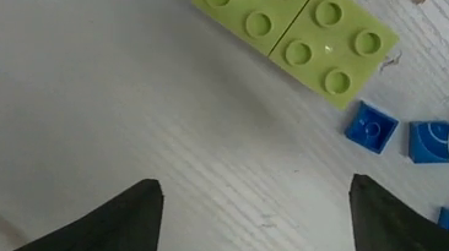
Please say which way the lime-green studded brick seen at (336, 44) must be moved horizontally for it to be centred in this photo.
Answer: left
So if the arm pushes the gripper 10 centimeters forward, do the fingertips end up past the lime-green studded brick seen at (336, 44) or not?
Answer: yes
